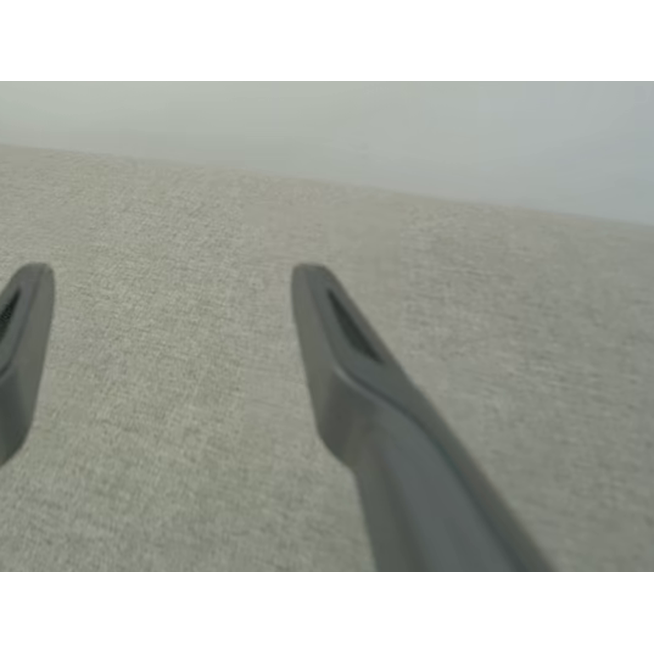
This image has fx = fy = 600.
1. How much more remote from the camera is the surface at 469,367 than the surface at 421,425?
152 millimetres
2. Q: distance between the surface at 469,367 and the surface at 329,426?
151 millimetres
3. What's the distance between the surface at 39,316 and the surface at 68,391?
121 millimetres
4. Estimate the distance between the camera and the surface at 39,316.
89 millimetres
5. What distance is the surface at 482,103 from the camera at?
474 millimetres
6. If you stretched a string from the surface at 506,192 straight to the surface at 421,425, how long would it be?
472 millimetres
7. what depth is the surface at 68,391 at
199 millimetres
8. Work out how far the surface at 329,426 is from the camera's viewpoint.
90 millimetres
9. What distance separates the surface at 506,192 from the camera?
518 millimetres
